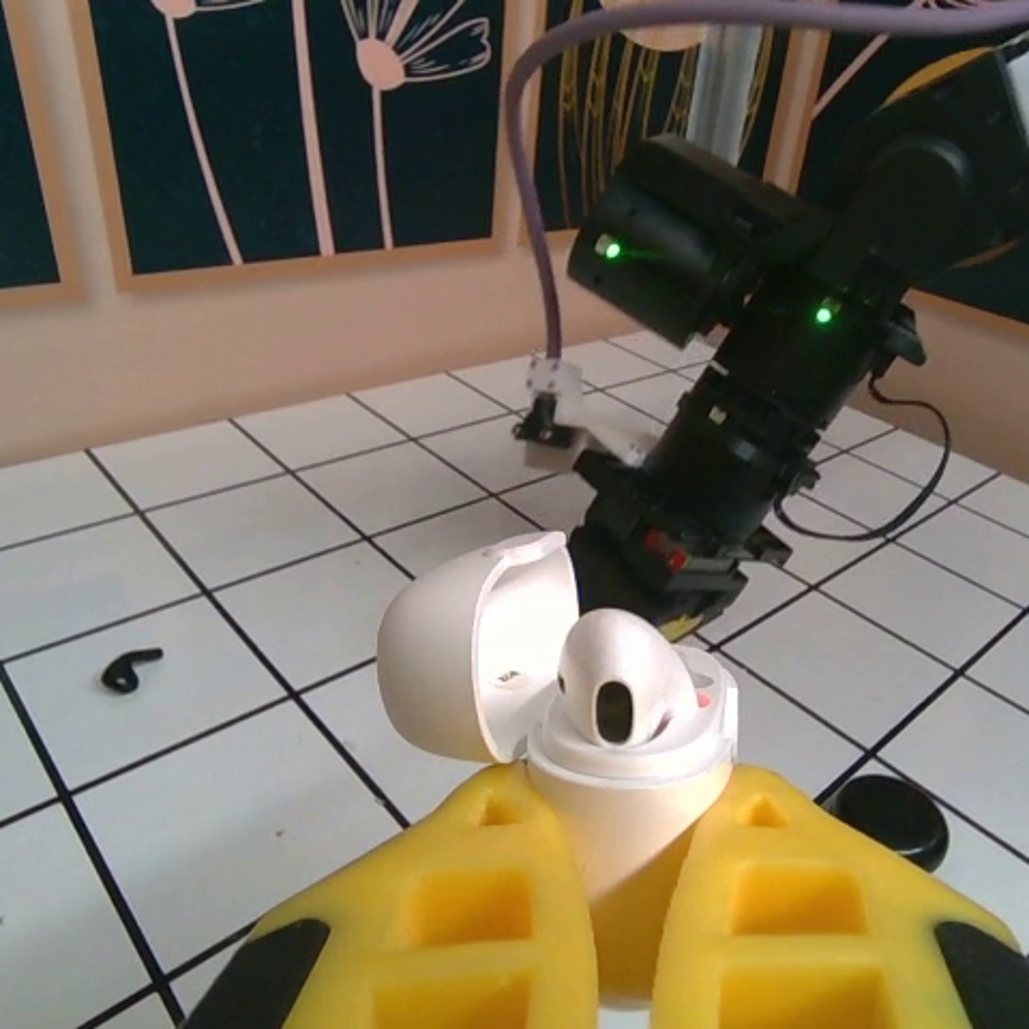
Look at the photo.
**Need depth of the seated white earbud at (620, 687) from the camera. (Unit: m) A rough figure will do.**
0.08 metres

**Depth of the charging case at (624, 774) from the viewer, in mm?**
80 millimetres

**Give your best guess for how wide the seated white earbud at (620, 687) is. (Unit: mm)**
13 millimetres

